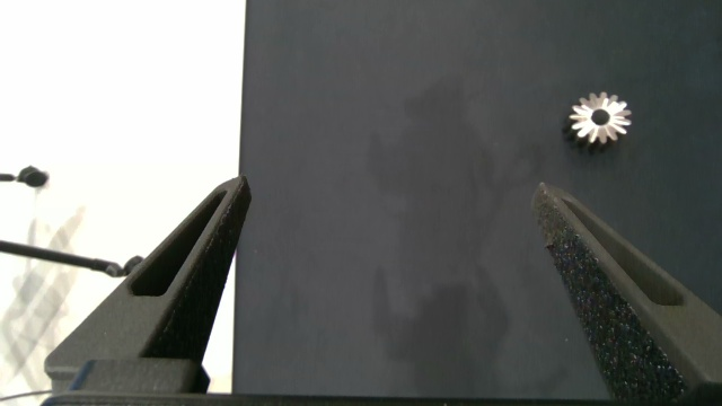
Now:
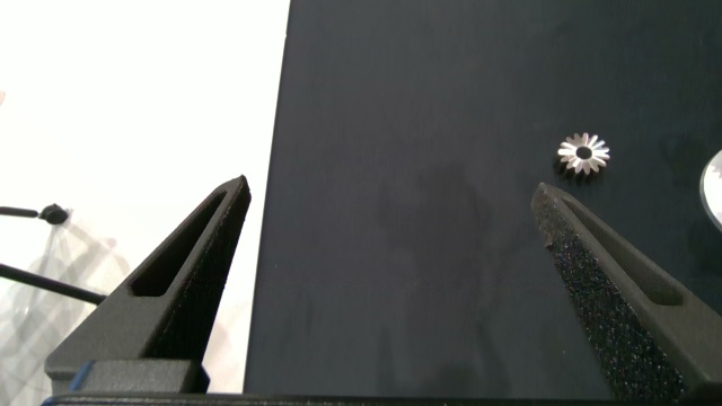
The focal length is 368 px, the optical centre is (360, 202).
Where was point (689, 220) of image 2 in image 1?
[716, 193]
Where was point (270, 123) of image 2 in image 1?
[237, 86]
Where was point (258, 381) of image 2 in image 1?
[247, 372]
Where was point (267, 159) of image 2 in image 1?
[237, 129]
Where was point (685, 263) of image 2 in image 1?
[706, 242]
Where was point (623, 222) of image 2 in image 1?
[639, 197]
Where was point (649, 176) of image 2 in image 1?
[673, 141]
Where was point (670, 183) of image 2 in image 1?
[698, 149]
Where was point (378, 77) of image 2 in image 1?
[359, 24]
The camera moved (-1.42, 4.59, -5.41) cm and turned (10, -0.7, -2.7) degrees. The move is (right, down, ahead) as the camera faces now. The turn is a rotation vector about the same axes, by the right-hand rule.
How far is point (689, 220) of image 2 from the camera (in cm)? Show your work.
In image 1: (716, 193)
Lens distortion: small
Corrected for the turn = (716, 193) rotated by (-10, 0.7, 2.7) degrees = (729, 275)
Parallax in y = 275 - 220 = 55 px
Pixels from centre = 275 - 202 = 73 px
Depth = (focal length * move down - pixels from centre * move ahead) / parallax = (368 * 4.59 - 73 * (-5.41)) / 55 = (1689.12 - (-394.93)) / 55 = 2084.05 / 55 = 37.9 cm
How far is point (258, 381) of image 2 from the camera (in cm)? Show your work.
In image 1: (247, 372)
Lens distortion: small
Corrected for the turn = (247, 372) rotated by (-10, 0.7, 2.7) degrees = (230, 450)
Parallax in y = 450 - 381 = 69 px
Pixels from centre = 450 - 202 = 248 px
Depth = (focal length * move down - pixels from centre * move ahead) / parallax = (368 * 4.59 - 248 * (-5.41)) / 69 = (1689.12 - (-1341.68)) / 69 = 3030.8 / 69 = 43.9 cm
